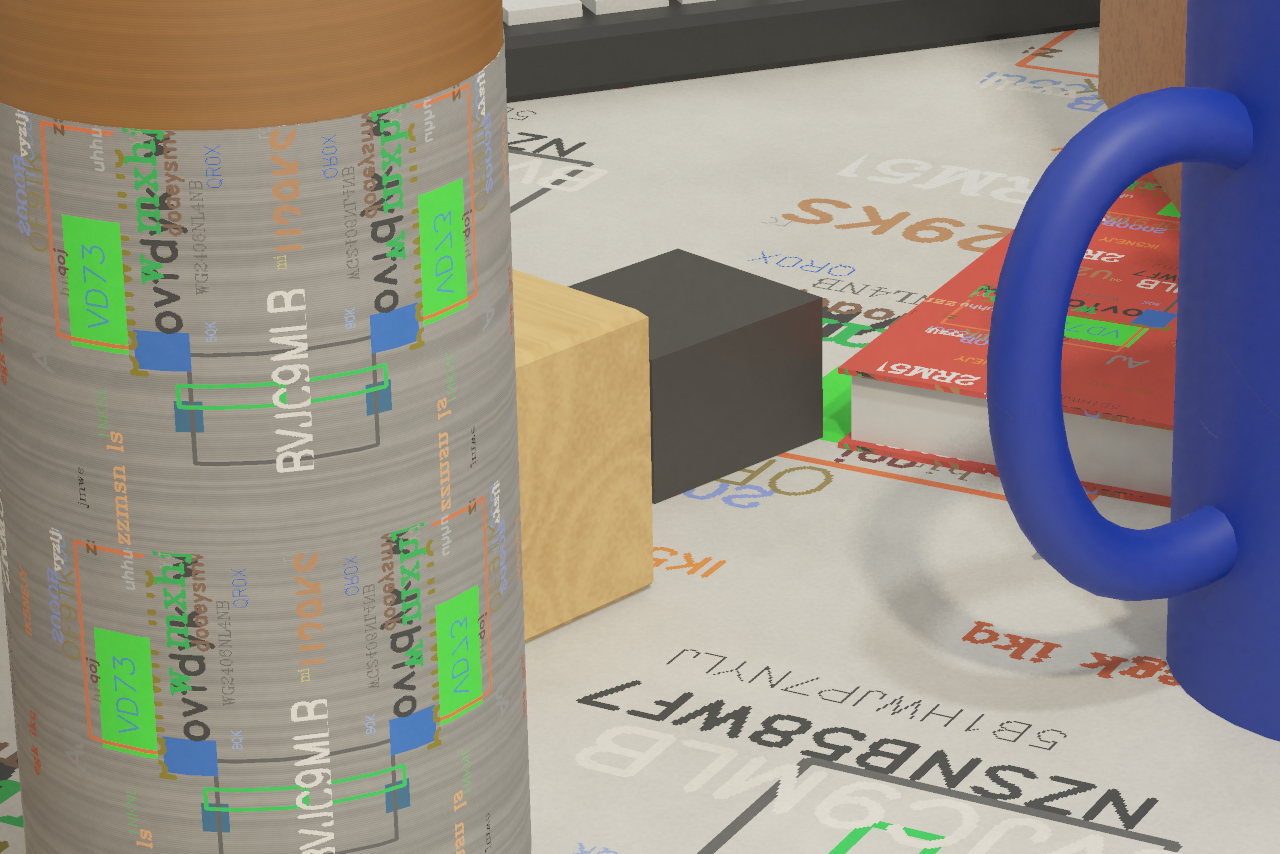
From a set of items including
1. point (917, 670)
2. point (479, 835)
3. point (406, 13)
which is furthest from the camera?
point (917, 670)

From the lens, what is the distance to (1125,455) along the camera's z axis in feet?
2.113

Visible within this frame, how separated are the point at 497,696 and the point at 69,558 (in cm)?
5.5

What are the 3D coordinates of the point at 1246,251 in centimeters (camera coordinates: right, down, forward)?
(8.1, -2.3, 54.6)

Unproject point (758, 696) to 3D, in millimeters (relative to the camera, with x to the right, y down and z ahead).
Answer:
(17, 38, 583)

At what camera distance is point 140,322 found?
1.485 ft

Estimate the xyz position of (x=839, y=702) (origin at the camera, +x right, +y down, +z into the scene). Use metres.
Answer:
(0.028, 0.039, 0.580)

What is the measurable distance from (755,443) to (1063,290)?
0.438ft

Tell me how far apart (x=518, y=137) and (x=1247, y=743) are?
0.957 feet

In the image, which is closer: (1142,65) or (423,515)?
(423,515)

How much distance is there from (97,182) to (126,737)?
2.68 inches

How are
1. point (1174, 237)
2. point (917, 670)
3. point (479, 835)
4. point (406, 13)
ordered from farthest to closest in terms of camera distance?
point (1174, 237)
point (917, 670)
point (479, 835)
point (406, 13)

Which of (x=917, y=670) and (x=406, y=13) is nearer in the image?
(x=406, y=13)

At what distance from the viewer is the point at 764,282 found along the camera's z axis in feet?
2.192

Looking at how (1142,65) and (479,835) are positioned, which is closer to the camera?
(479,835)

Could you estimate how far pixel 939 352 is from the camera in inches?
26.23

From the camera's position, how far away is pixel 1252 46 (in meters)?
0.535

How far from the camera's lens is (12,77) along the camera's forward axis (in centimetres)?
45.0

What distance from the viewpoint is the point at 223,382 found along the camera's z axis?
454mm

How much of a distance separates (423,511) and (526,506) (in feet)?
0.402

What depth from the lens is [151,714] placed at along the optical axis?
0.472 m

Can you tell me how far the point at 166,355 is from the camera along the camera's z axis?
453 mm

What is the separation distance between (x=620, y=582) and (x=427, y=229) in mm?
161
